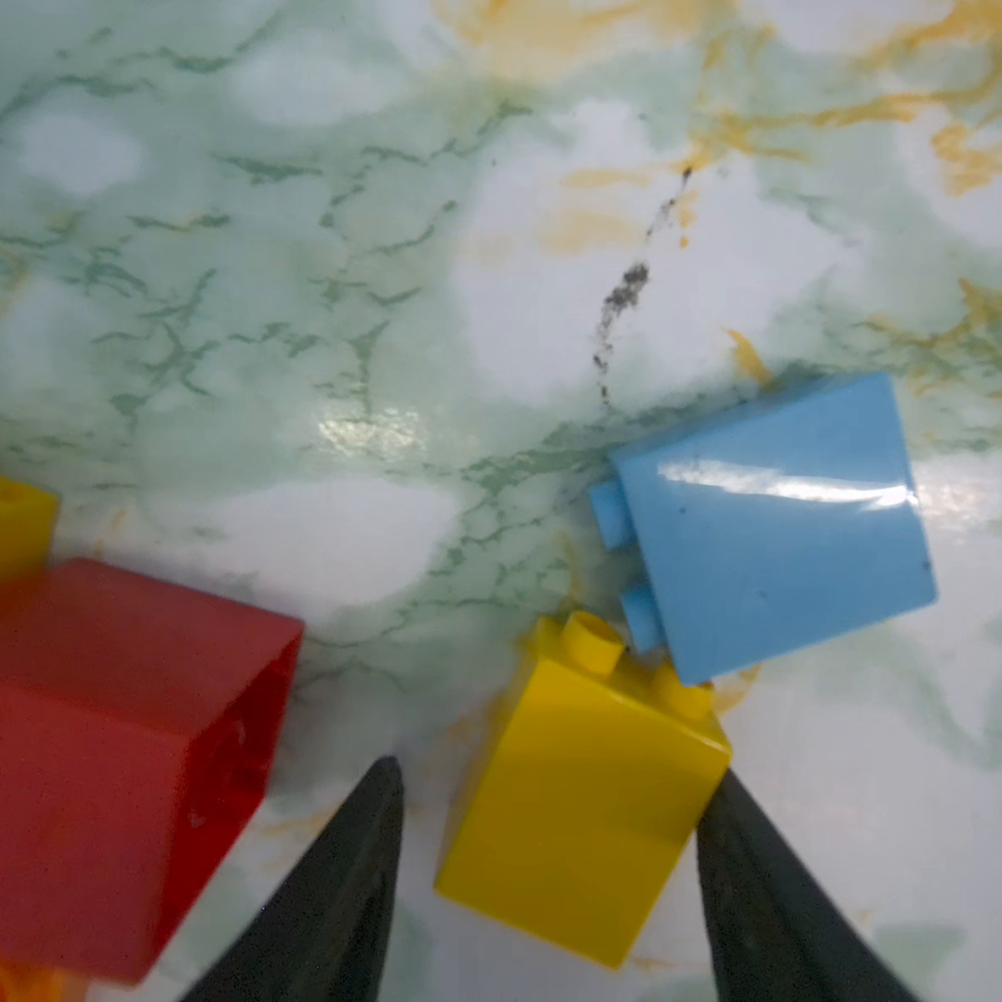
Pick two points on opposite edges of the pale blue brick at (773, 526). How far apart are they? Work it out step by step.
Actual size: about 3.8 cm
Edges: (645, 567), (913, 483)
Size in the image = sqrt((913 - 645)^2 + (567 - 483)^2) = 281 px
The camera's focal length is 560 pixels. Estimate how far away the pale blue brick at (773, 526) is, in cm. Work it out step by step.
Depth = focal length * actual size / size in the image = 560 * 3.8 / 281 = 7.6 cm
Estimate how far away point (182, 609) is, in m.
0.09
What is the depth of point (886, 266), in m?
0.09
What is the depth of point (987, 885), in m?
0.10
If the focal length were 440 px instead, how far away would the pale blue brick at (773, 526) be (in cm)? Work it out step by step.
Depth = focal length * actual size / size in the image = 440 * 3.8 / 281 = 6.0 cm
